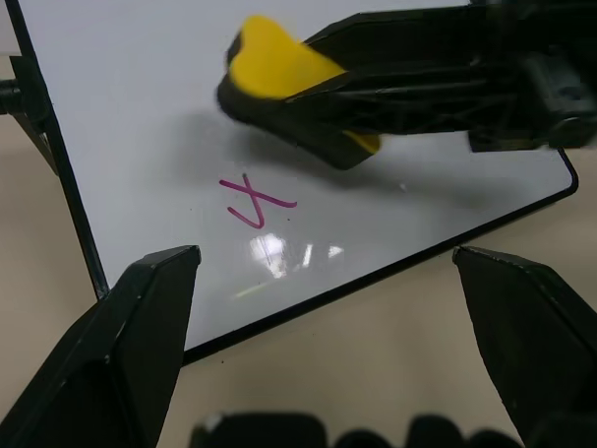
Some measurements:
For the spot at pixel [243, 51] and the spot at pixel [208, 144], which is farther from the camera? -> The spot at pixel [208, 144] is farther.
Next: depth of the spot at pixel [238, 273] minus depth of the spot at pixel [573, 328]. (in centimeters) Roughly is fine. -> Close to 11 centimetres.
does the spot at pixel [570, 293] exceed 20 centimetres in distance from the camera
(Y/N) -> N.
